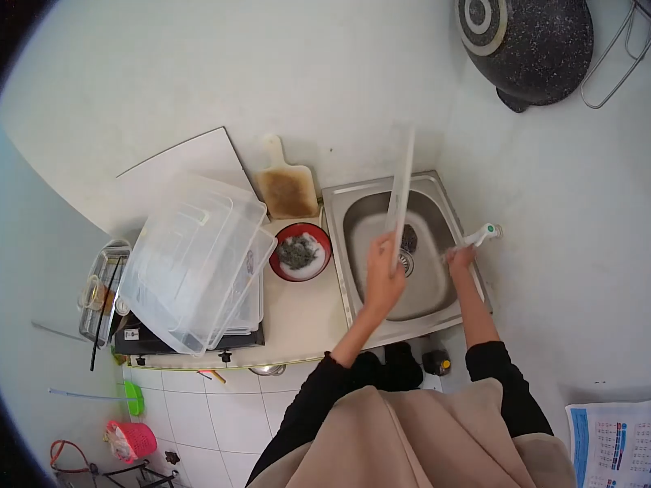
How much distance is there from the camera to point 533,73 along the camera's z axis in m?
0.182

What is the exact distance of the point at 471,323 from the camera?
0.383m

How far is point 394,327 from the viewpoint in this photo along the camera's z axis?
700 mm

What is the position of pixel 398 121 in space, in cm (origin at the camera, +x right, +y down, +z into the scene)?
(19.4, -34.2, 61.7)

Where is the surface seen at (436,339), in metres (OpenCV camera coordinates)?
(0.547, 0.484, 1.100)

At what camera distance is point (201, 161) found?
616mm

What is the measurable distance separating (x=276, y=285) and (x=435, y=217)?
0.538 meters

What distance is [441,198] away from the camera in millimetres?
735

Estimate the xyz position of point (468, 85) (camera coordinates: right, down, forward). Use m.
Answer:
(0.323, -0.377, 0.429)

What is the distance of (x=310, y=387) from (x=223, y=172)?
557 millimetres

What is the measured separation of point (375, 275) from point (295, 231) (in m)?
0.402

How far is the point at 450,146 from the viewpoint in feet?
2.011

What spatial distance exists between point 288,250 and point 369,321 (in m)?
0.423

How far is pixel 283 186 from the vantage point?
27.92 inches

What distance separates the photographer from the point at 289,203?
2.504 feet

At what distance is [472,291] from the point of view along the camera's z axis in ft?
1.441
